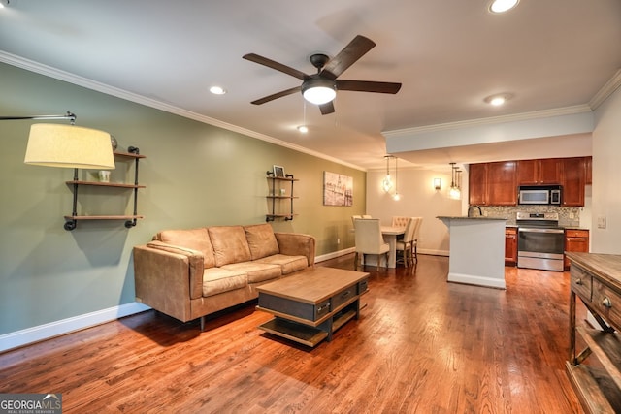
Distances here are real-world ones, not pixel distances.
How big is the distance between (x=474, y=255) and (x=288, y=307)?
3392mm

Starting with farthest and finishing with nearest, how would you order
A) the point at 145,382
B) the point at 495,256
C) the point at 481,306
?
the point at 495,256, the point at 481,306, the point at 145,382

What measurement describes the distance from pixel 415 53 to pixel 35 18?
2.66m

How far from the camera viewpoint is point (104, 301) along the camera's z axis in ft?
9.41

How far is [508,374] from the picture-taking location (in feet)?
6.59

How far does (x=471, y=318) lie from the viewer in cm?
303

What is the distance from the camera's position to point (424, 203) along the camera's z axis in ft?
24.1

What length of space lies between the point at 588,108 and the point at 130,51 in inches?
182

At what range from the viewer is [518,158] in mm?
4785

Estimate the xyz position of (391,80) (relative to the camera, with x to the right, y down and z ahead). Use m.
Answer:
(0.77, -1.19, 2.64)

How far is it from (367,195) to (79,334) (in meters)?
7.03

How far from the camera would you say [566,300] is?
3.64 m

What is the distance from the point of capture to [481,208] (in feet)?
20.8

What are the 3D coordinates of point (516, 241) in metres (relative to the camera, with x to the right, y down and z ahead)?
(4.22, 0.71, 5.71)

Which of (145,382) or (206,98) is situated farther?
(206,98)

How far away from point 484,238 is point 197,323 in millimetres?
4169

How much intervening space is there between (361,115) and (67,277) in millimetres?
3615

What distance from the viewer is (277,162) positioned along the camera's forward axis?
5012 mm

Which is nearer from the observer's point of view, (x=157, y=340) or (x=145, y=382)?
(x=145, y=382)

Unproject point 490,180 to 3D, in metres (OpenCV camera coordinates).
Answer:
(3.90, -0.57, 6.04)

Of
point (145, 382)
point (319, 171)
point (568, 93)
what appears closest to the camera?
point (145, 382)

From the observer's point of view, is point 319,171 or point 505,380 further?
point 319,171

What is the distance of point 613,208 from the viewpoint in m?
2.45
